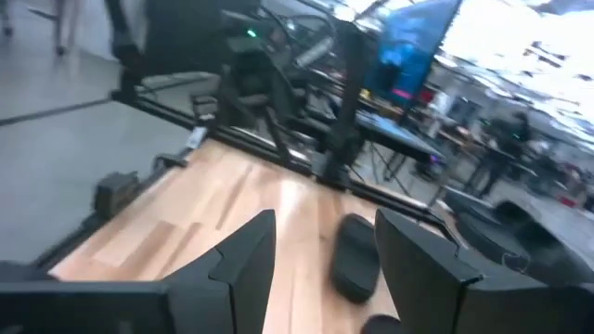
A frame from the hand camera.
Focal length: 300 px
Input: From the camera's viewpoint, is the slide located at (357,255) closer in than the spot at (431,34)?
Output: yes
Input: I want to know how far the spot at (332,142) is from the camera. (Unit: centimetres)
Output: 84.4 centimetres
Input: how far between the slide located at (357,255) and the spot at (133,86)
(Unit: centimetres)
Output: 72.2 centimetres
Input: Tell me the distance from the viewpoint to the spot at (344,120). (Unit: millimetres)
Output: 792 millimetres
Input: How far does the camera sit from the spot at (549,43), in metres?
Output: 3.571 metres
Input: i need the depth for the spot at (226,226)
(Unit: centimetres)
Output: 51.9 centimetres
